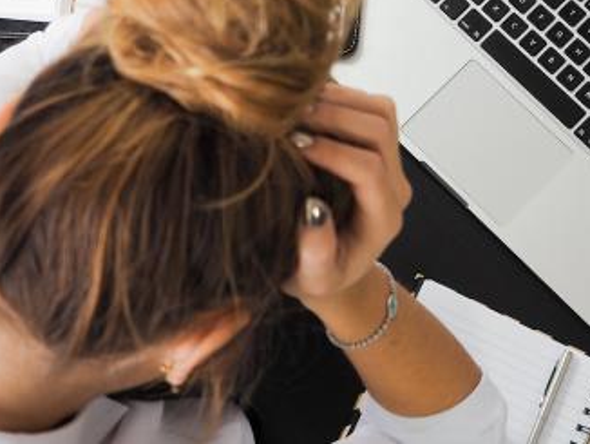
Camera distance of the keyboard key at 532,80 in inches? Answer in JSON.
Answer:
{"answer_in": 37.7}
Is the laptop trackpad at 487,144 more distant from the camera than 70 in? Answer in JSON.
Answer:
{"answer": false}
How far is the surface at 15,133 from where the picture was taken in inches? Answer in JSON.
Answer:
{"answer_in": 24.2}
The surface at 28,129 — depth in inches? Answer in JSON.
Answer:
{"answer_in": 24.0}
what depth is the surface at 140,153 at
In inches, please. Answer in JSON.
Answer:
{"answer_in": 23.1}
